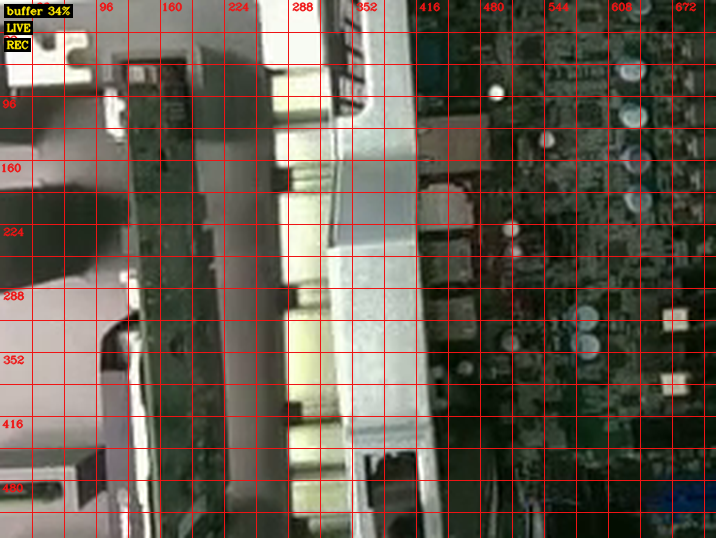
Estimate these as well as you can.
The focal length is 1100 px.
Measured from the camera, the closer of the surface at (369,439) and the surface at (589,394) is the surface at (369,439).
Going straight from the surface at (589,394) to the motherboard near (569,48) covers 112 mm.
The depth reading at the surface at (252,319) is 381 mm.
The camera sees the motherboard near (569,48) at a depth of 341 mm.
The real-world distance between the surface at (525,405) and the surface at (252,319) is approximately 96 mm.
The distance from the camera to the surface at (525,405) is 356 mm.
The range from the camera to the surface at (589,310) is 340 mm.
